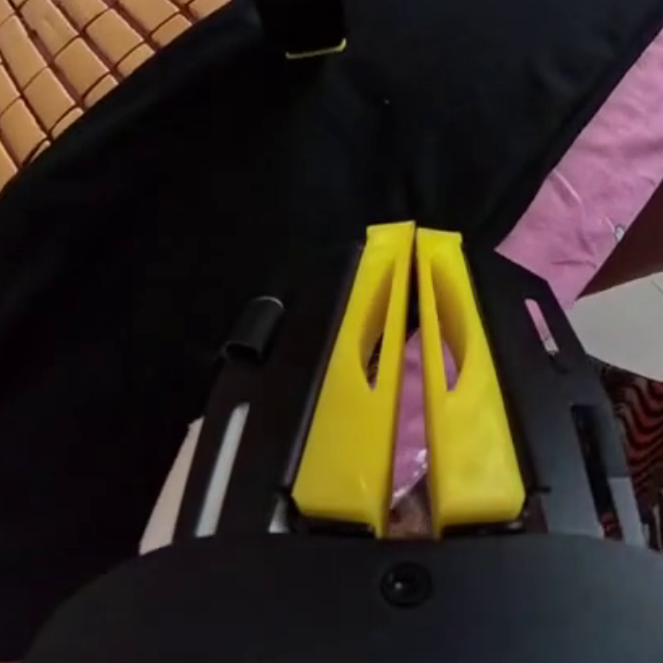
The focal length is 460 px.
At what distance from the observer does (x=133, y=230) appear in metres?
0.19

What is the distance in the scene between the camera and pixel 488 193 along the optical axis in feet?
0.60

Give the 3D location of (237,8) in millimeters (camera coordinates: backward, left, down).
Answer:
(-193, 55, -158)

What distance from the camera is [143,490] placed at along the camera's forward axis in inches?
7.73

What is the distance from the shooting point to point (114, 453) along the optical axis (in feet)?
0.65

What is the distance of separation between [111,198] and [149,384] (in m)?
0.08

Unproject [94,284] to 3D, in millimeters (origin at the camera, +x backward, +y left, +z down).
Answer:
(-196, 108, -17)

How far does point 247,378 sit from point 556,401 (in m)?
0.06

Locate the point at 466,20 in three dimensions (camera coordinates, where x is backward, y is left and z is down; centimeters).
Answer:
(-18.1, -6.2, -15.1)

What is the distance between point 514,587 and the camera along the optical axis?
5.1cm

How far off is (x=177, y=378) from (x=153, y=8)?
206mm

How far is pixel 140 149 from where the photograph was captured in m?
0.19

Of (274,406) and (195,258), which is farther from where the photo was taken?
(195,258)

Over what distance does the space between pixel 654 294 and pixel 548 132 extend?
71.9 centimetres

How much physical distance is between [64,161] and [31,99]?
0.259 feet

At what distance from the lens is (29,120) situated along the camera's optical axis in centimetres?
22.2

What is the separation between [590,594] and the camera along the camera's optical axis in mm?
48

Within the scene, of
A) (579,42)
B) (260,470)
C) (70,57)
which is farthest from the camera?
(70,57)

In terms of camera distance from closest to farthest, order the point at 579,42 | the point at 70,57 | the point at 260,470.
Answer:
1. the point at 260,470
2. the point at 579,42
3. the point at 70,57

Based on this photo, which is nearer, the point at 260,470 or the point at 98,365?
the point at 260,470

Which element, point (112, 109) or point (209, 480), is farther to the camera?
point (112, 109)

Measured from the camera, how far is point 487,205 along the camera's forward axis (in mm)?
184

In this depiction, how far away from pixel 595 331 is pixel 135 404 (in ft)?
2.48
